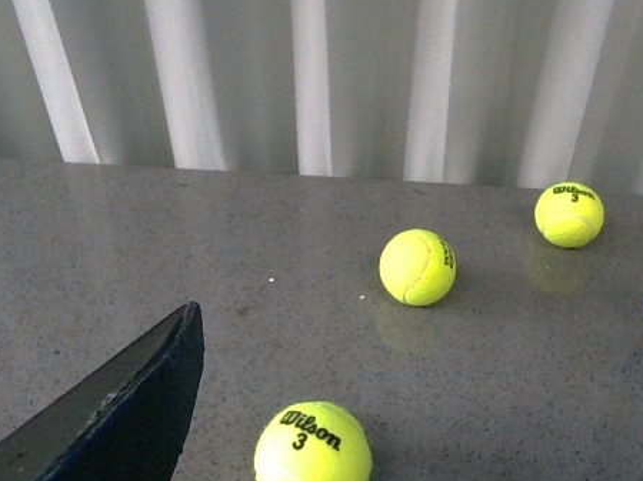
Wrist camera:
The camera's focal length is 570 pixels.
Please report the left/right offset of the ball located at (312, 460) from the gripper. Measure in inches.
left: 1.8
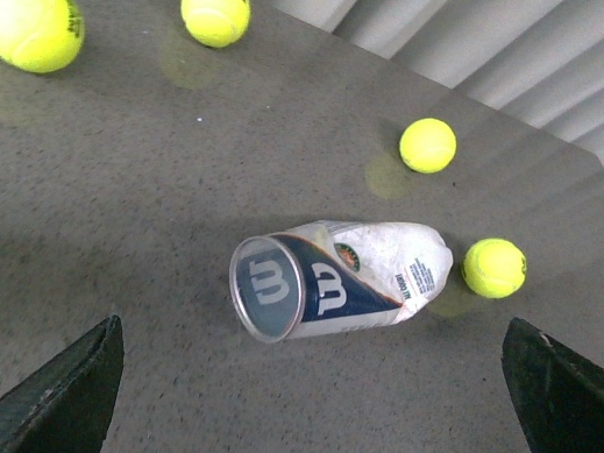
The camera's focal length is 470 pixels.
Please report the left/right offset of the ball located at (32, 26) from the gripper. Measure in inches.
left: 6.5
